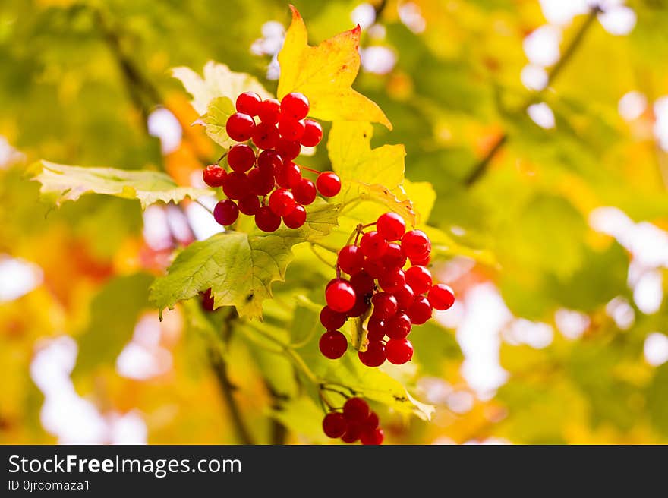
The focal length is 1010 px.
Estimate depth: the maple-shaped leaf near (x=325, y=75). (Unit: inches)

13.0 in

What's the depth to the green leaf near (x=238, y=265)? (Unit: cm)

32.5 cm

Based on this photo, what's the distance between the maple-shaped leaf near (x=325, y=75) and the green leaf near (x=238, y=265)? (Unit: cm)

6.8 cm

